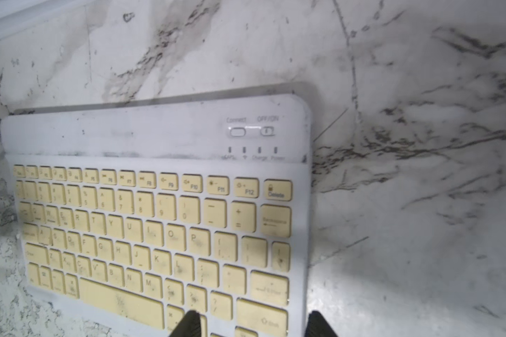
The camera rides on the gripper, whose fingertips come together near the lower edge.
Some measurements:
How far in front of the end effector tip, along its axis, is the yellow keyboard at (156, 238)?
I'd say 6.0 cm.

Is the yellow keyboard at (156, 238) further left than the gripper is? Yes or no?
yes

